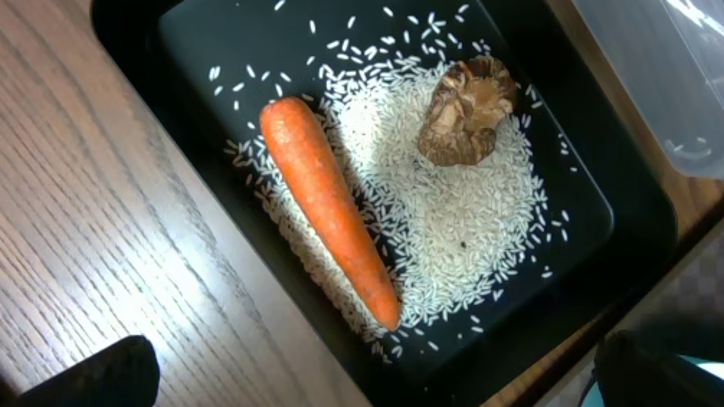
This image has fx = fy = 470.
Query: Is the carrot in the direction the gripper goes when it moves right in the camera image?
Result: No
Query: Holding the carrot still, which way must the gripper be shifted, right or left as the camera sees it, to end up at the carrot?
Result: Left
